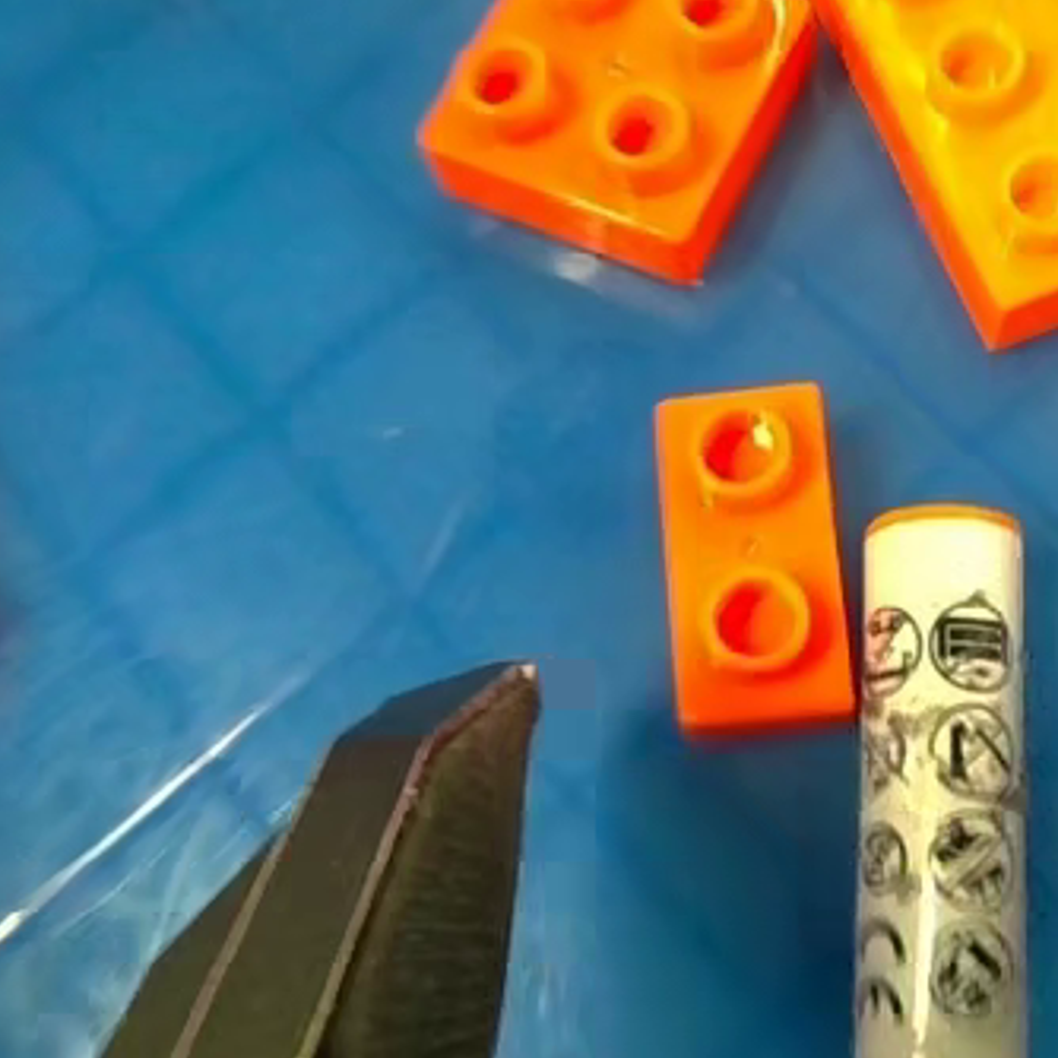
In real life, the small orange two-stud brick is about 0.033 metres long.
From the image, the width of the small orange two-stud brick is estimated at 0.016 metres.
The camera sees the small orange two-stud brick at a depth of 0.118 metres.
